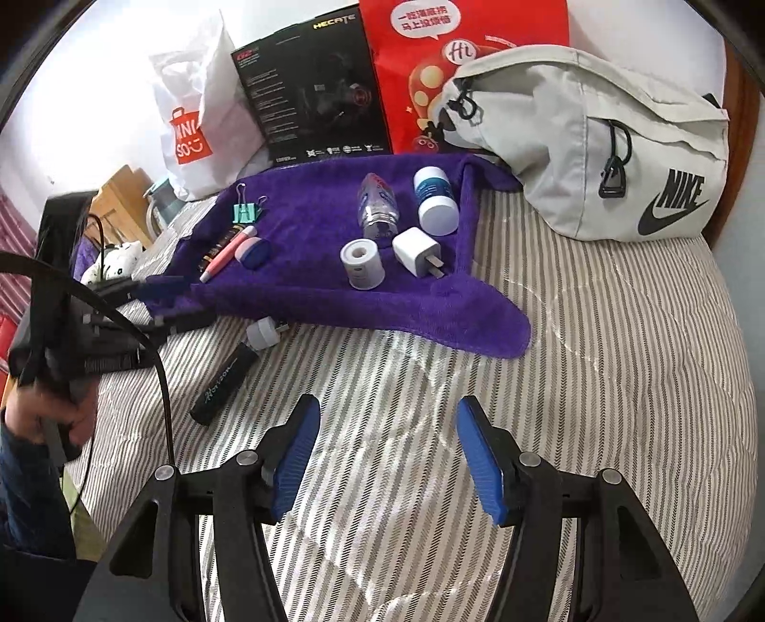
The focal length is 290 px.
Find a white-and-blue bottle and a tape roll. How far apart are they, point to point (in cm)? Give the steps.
White-and-blue bottle: at (435, 201), depth ≈ 23.2 cm
Tape roll: at (362, 259), depth ≈ 21.6 cm
Difference across the image ≈ 8.1 cm
Depth difference = 23.2 - 21.6 = 1.6 cm
Total distance = sqrt(difference across the image^2 + depth difference^2) = sqrt(8.1^2 + 1.6^2) = 8.3 cm
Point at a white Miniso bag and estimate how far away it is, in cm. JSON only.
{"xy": [196, 129], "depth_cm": 30.0}
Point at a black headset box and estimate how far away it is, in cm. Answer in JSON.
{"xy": [311, 96], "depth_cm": 30.7}
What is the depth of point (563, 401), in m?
0.165
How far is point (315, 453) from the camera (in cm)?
17.7
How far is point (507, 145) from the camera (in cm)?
20.7
